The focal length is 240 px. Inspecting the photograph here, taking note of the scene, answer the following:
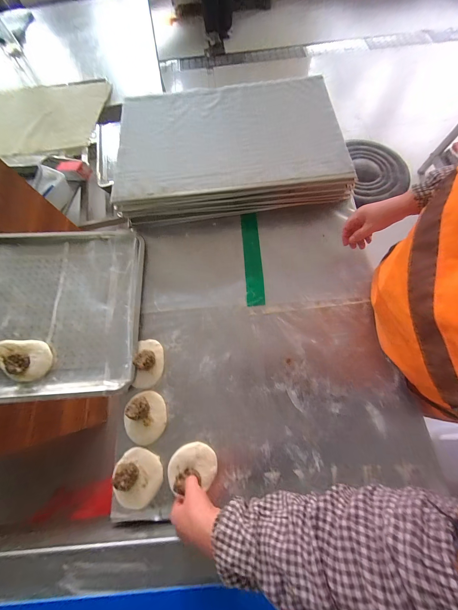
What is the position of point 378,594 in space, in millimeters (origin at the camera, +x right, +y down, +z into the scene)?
(121, 233, 212)

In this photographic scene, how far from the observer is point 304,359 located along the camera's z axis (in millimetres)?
519

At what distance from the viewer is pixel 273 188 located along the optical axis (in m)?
0.558

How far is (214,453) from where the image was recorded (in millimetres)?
480

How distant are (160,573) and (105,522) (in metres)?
0.154

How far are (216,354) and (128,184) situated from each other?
46.9 cm

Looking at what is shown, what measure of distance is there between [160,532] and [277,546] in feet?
0.876

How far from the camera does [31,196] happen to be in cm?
85.6

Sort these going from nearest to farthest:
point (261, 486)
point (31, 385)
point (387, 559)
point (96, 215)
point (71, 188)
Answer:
point (387, 559) < point (261, 486) < point (31, 385) < point (71, 188) < point (96, 215)

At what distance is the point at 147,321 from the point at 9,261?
399 millimetres

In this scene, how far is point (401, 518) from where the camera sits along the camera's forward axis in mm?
214

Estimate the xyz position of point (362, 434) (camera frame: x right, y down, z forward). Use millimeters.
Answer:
(255, 242, 472)

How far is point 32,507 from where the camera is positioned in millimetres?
1121

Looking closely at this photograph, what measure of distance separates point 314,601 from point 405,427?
338mm

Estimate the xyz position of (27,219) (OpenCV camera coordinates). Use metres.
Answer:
(-0.758, -0.331, 0.879)

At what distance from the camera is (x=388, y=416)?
1.540ft

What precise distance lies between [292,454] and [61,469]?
1.332m

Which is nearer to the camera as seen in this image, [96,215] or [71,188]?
[71,188]

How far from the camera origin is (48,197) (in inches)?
53.06

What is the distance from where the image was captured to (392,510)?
0.231 meters

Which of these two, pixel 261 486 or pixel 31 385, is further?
pixel 31 385

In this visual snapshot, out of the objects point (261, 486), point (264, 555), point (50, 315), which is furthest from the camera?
point (50, 315)

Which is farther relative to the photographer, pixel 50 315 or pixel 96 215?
pixel 96 215
